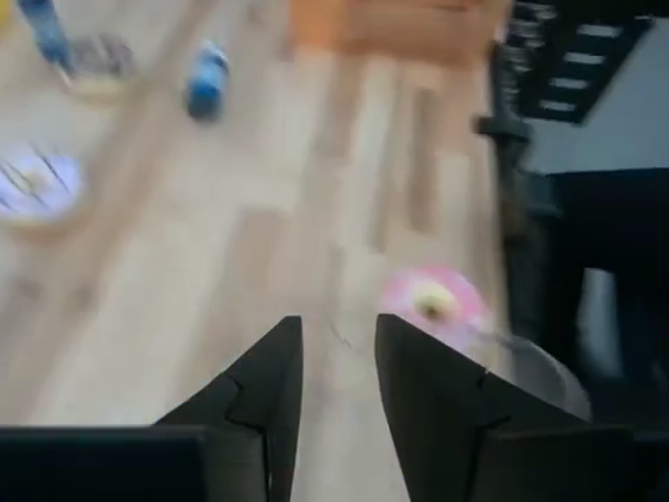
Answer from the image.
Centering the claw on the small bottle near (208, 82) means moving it 4.2 in left and 2.5 in up.
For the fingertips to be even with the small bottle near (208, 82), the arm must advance 15.6 in.
